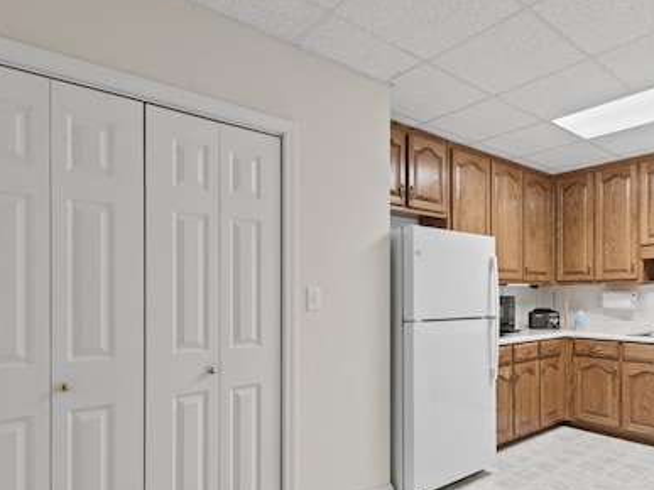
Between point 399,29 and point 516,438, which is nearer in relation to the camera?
point 399,29

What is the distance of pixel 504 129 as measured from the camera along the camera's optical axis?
3.44 m

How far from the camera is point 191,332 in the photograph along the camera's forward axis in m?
2.15

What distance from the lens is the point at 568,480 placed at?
2757 millimetres

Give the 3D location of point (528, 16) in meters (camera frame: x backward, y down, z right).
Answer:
(-2.11, -1.02, 0.91)

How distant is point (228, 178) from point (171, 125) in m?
0.31

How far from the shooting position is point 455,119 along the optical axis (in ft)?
10.9

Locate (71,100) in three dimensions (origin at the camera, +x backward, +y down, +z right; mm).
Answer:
(-1987, -522, -920)

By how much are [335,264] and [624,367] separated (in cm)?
278

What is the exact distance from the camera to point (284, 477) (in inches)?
89.7

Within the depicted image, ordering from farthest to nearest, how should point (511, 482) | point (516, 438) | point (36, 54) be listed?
point (516, 438), point (511, 482), point (36, 54)

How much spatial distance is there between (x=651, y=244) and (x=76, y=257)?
413cm

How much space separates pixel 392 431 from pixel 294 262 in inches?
47.3

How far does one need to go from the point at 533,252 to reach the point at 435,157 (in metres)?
1.49

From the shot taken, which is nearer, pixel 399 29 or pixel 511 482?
pixel 399 29

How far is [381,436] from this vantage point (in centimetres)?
265

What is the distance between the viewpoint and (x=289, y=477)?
7.45ft

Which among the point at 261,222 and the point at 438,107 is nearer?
the point at 261,222

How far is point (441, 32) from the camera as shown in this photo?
2303 mm

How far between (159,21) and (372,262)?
148 cm

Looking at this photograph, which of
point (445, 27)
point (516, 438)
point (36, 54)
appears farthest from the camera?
point (516, 438)

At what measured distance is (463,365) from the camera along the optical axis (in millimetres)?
2898

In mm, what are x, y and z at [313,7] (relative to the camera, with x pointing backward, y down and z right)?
(-2212, -1028, -37)
